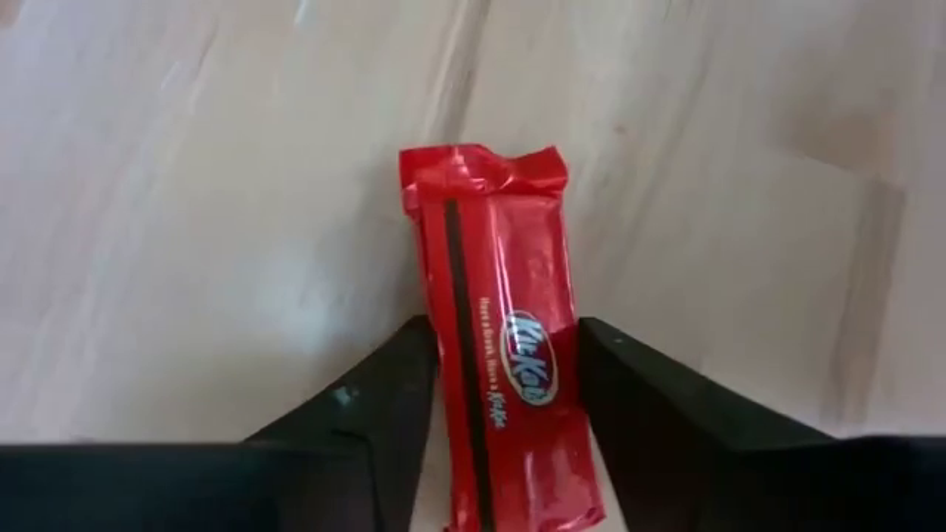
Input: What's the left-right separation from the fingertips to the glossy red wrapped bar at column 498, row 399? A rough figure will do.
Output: Left by 5 mm.
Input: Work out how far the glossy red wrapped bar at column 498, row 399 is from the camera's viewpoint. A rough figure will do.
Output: 90 mm.
